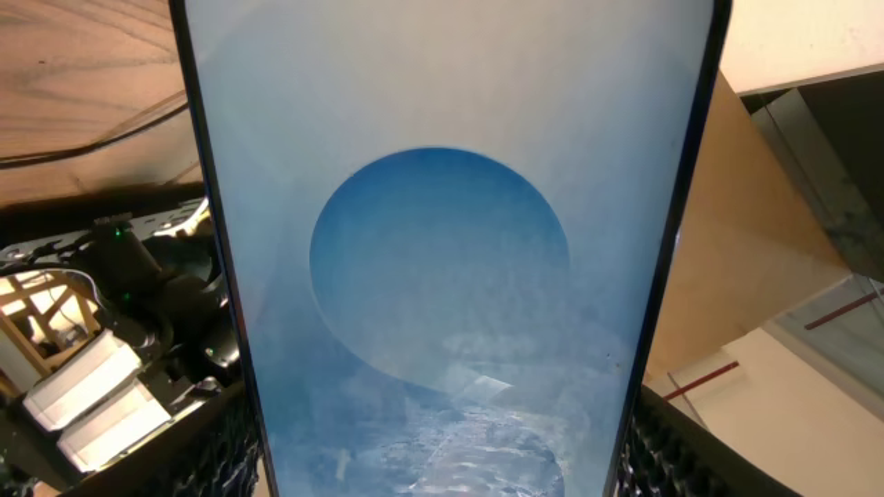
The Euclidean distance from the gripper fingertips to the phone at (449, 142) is 5.6 cm.
